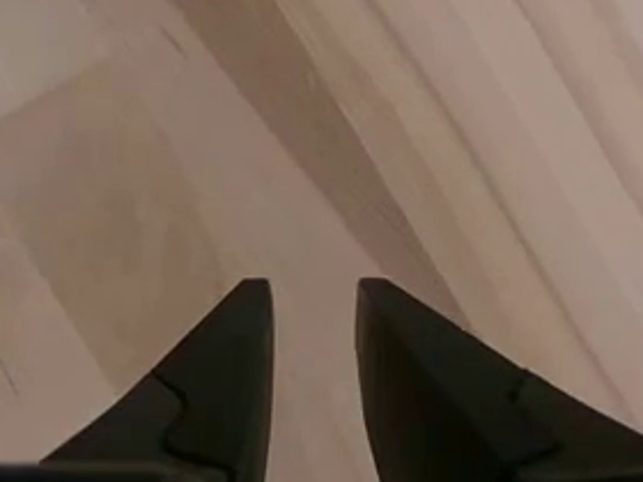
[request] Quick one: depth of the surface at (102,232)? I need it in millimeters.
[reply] 190 millimetres
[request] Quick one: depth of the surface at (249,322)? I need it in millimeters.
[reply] 90 millimetres
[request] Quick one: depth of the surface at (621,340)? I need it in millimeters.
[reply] 230 millimetres
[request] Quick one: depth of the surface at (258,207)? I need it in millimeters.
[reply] 200 millimetres
